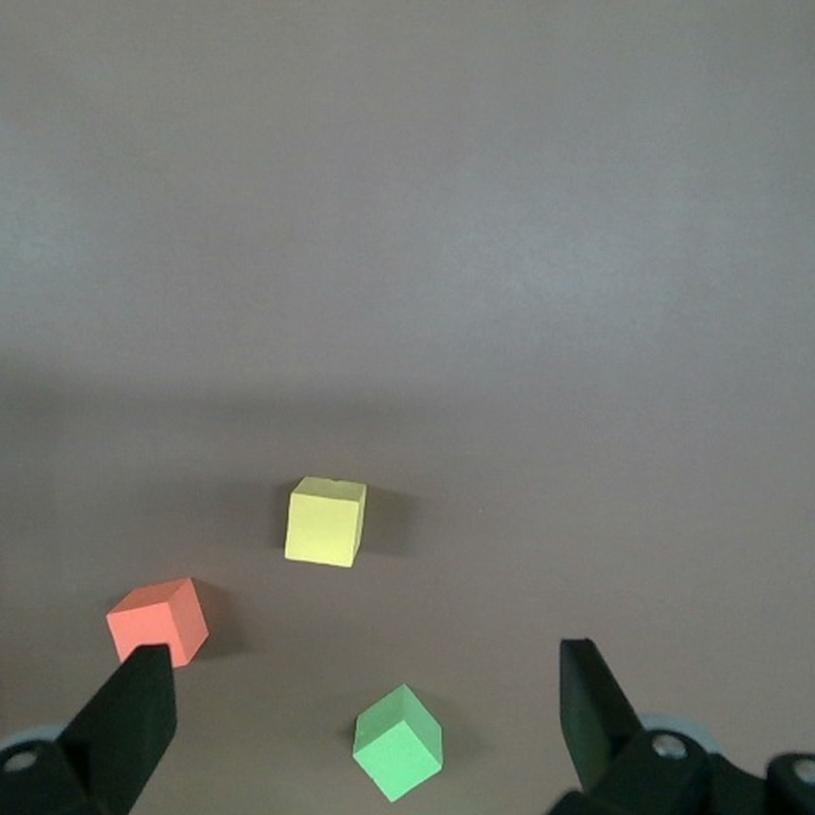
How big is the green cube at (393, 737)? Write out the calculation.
True size ≈ 8.2 cm
Edge pixels: (371, 707), (426, 780)
Size in pixels = sqrt((426 - 371)^2 + (780 - 707)^2) = 91 px
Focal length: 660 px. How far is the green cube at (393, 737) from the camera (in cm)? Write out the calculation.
Depth = focal length * true size / size in pixels = 660 * 8.2 / 91 = 59.5 cm
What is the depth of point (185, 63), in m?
0.57
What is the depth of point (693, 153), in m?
0.56
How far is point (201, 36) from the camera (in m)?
0.57
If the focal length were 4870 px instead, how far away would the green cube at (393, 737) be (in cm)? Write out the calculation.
Depth = focal length * true size / size in pixels = 4870 * 8.2 / 91 = 438.8 cm
